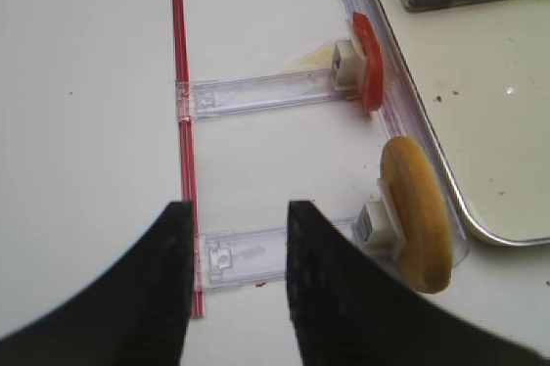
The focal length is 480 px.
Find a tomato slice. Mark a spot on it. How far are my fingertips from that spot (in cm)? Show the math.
Where the fingertips would meet: pixel (241, 235), depth ≈ 12.1 cm
Tomato slice: pixel (372, 90), depth ≈ 34.8 cm
Ahead = object depth − fingertip depth = 34.8 − 12.1 = 22.7 cm
Right of the fingertips ≈ 9.7 cm
Down from the fingertips ≈ -5.3 cm
Distance = √(ahead² + right² + down²) = √(22.7² + 9.7² + (-5.3)²) = 25.2 cm
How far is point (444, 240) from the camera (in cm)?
24.0
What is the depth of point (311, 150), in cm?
36.8
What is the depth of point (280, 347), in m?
0.291
